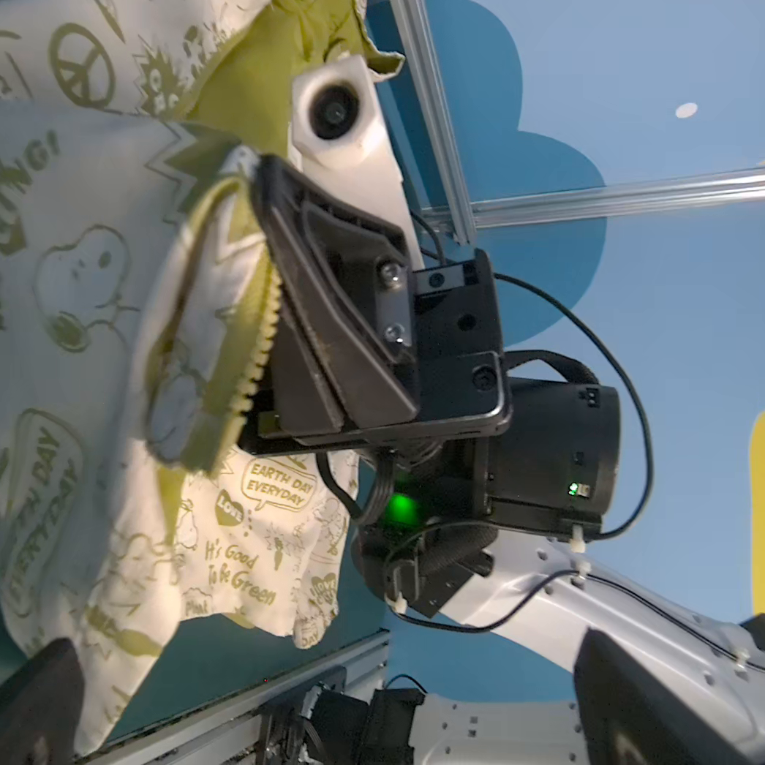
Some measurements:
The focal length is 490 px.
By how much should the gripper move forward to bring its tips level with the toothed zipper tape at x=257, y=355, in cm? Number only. 3.5
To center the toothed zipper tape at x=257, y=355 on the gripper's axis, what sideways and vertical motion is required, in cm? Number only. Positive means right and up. (-1.4, 4.3)
